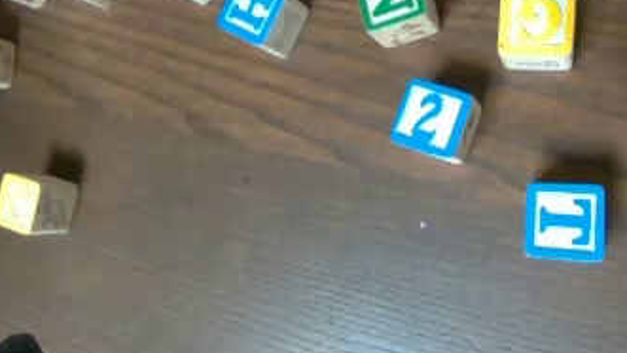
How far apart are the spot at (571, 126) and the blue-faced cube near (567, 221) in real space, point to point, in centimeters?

It comes to 5.2 centimeters.

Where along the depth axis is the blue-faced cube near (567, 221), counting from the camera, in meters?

Depth: 0.241 meters.

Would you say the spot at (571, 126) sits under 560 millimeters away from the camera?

Yes

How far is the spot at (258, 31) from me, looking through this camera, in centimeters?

The camera is 30.1 centimeters from the spot at (258, 31).

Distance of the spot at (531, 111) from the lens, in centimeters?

That's 27.8 centimeters.

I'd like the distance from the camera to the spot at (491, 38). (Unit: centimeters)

About 28.7 centimeters.

